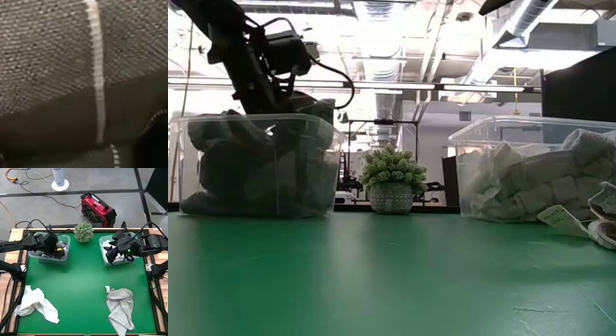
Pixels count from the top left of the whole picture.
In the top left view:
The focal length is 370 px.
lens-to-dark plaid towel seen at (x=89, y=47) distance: 6.9 cm.
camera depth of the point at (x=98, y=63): 7.1 cm.
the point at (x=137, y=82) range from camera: 7.6 cm.
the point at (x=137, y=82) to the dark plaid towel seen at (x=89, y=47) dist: 1.3 cm.
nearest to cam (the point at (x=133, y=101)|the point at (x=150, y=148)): The point at (x=133, y=101).
